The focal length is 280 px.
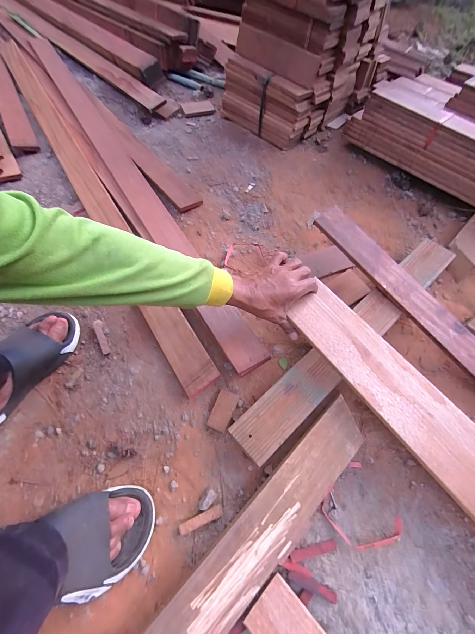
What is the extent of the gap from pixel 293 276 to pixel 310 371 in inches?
6.22

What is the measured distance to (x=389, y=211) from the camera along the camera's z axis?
2.410ft

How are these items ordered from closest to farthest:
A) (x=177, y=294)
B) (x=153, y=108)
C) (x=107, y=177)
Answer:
(x=177, y=294) → (x=107, y=177) → (x=153, y=108)

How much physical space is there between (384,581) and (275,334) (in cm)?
37.8

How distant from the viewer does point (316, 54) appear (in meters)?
0.70

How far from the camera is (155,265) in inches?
12.56

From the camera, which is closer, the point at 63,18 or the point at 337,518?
the point at 337,518

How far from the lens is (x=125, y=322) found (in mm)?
548

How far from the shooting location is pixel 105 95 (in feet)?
3.31

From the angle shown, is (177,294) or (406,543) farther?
(406,543)

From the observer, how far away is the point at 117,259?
11.57 inches

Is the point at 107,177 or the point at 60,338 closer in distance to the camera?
the point at 60,338

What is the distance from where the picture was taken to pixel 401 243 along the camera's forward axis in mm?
670

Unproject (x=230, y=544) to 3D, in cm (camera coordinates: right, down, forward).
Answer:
(-0.8, 28.3, 35.1)

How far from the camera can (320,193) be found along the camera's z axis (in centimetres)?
74.5

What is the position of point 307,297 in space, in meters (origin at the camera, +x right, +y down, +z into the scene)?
(0.114, -0.032, 0.460)

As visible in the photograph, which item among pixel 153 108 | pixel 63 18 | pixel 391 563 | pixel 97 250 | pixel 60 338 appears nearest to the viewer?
pixel 97 250

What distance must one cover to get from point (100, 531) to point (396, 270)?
63.3 centimetres

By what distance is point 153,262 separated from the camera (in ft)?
1.05

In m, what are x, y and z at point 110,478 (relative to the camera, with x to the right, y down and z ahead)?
(-0.193, 0.245, 0.430)

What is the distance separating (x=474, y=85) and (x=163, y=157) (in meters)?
0.84

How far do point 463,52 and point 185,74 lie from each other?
115.9cm

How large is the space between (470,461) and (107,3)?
1.98m
